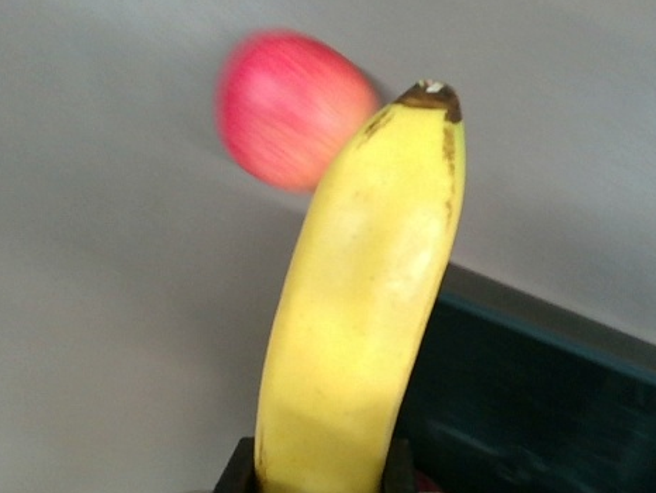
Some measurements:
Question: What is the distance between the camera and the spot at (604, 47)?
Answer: Roughly 28.9 cm

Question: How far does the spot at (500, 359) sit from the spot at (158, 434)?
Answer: Roughly 24.3 cm

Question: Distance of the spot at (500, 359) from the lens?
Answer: Roughly 33.4 cm

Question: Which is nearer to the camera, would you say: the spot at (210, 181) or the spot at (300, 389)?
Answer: The spot at (300, 389)

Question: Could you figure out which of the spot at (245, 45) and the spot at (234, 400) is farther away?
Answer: The spot at (234, 400)

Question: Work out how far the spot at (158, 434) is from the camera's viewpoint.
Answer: Roughly 38.6 cm

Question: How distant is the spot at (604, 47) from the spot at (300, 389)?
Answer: Roughly 26.5 cm

